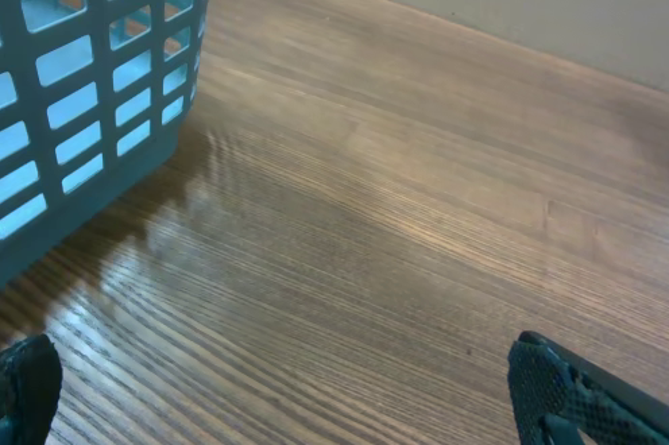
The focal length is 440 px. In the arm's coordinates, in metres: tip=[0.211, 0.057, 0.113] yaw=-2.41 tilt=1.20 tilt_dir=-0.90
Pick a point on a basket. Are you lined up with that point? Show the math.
Basket: at (26, 58)
Going straight down, the gripper lands: below the image
Error right in the image ≈ -0.093 m
Error up in the image ≈ 0.101 m
Image right, in the arm's axes = (cos(yaw), sin(yaw)) = (cos(-2.41), sin(-2.41)) = (-0.744, -0.668)
Image up, in the arm's axes = (-sin(yaw), cos(yaw)) = (0.668, -0.744)
Move = error right × image right + error up × image up = -0.093 × (-0.744, -0.668) + 0.101 × (0.668, -0.744) = (0.137, -0.013) m
Target = tip + move = (0.211, 0.057) + (0.137, -0.013) = (0.348, 0.044) m
Length of the move = √(0.137² + (-0.013)²) = 0.138 m
Lined up (within 0.02 m)? 0.138 ≥ 0.02, so no
